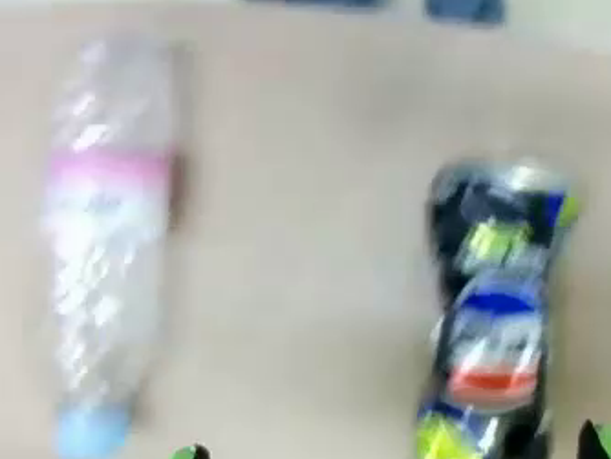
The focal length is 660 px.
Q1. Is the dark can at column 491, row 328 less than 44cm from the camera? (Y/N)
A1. Y.

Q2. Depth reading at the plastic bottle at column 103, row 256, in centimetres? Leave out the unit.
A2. 26.4

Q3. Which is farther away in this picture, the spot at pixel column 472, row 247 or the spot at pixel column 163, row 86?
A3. spot at pixel column 163, row 86

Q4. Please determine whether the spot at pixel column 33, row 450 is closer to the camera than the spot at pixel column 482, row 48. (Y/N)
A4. N.

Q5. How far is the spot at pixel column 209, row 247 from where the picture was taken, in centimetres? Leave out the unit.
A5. 27.4

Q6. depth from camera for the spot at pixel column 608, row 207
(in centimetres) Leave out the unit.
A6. 22.7

